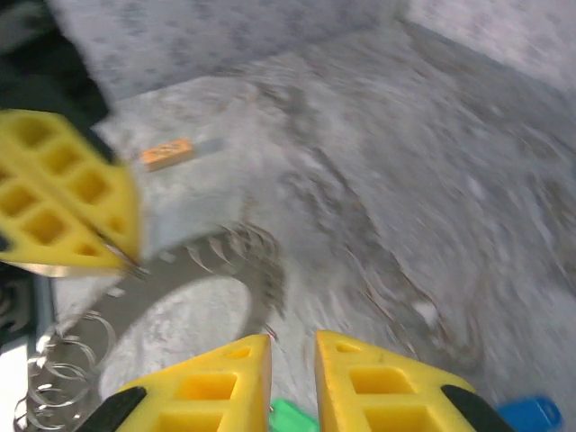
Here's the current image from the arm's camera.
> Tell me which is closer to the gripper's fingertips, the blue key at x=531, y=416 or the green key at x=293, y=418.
the green key
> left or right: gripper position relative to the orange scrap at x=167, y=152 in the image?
right
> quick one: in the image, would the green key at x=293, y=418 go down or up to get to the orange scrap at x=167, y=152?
up
